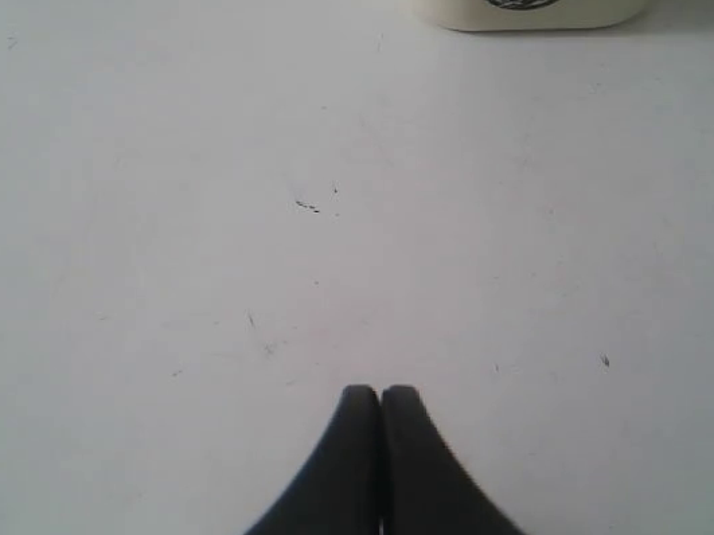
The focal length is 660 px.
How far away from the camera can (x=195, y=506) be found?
0.716 feet

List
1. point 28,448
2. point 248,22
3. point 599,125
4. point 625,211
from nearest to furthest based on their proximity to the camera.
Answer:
point 28,448 → point 625,211 → point 599,125 → point 248,22

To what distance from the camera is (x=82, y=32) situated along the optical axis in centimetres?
44.3

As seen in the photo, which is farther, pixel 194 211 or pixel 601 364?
pixel 194 211

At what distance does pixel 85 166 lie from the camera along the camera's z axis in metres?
0.344

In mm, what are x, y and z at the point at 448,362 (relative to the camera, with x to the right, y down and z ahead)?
(34, 36, 249)

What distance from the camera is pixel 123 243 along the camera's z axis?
304 mm

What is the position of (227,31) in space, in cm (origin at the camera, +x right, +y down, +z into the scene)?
(-8.4, -15.4, 43.3)

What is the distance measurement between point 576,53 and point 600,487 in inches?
10.63

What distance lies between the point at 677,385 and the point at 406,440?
7.06 inches

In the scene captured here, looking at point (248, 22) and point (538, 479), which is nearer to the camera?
point (538, 479)

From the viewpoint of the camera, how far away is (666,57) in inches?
15.02

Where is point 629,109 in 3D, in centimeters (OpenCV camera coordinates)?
(14.5, -8.4, 35.0)

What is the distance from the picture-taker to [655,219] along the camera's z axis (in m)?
0.294

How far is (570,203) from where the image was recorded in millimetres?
304

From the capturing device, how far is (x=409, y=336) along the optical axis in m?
0.258

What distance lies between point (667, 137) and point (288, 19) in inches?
9.81

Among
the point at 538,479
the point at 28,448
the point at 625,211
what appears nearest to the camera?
the point at 538,479

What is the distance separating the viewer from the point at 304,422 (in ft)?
0.774

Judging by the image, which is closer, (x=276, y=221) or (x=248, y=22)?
(x=276, y=221)

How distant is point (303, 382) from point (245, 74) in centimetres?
22.2

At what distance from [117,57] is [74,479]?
0.934 feet

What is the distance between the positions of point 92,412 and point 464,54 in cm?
28.5
